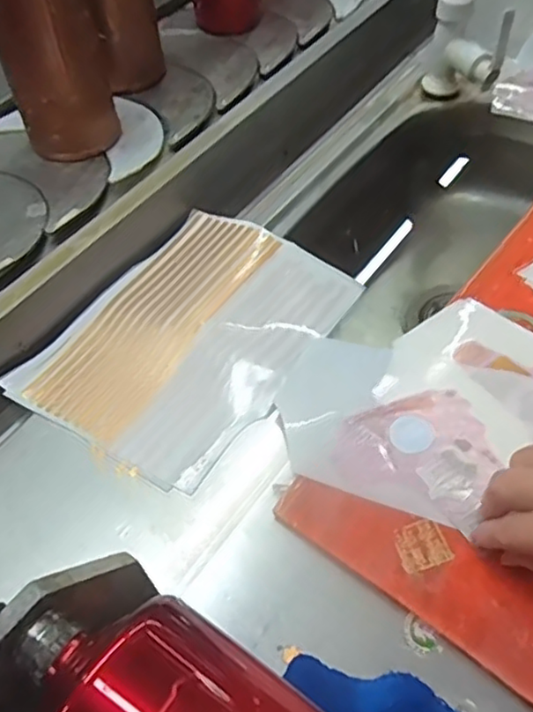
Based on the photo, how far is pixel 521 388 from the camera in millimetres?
422

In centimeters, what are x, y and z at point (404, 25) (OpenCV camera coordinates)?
(18.0, -42.2, 86.4)

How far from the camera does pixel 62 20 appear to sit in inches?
21.04

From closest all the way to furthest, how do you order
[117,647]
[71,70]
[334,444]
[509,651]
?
[117,647]
[509,651]
[334,444]
[71,70]

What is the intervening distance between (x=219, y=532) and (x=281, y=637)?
76 mm

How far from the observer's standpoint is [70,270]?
525 millimetres

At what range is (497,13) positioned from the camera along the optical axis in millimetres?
901

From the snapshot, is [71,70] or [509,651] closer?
[509,651]

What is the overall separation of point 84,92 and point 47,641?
486 millimetres

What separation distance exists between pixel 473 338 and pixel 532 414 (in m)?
0.078

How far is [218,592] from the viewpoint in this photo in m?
0.362

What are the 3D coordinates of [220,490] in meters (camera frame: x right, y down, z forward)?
(-0.030, 0.089, 0.412)

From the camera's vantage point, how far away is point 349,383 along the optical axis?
1.449 ft

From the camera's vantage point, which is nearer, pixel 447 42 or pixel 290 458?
pixel 290 458

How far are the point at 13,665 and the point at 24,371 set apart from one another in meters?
0.292

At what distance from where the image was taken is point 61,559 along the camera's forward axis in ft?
1.273

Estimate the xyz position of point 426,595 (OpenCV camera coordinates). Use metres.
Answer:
(0.090, 0.134, 0.344)

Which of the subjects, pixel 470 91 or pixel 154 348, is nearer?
pixel 154 348

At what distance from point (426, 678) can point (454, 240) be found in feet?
1.626

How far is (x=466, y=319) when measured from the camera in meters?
0.479

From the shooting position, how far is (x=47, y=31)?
53.1 centimetres

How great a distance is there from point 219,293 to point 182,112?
223 millimetres

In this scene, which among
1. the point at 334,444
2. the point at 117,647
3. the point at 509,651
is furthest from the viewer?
the point at 334,444
